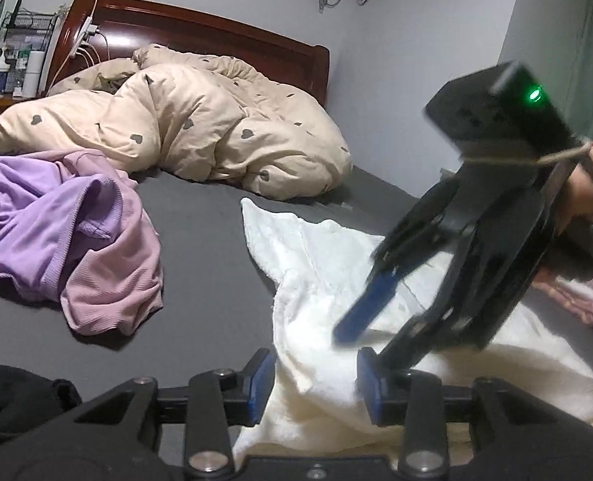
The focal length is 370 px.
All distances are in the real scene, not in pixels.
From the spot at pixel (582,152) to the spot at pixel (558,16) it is 1.663 m.
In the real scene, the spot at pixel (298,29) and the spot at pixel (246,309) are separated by 2.058 m, point to point.
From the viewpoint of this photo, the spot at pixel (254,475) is 0.055 m away.
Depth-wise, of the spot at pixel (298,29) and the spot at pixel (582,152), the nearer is the spot at pixel (582,152).
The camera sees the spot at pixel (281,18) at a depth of 1.848 m.
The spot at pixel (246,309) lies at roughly 0.342 m from the camera.
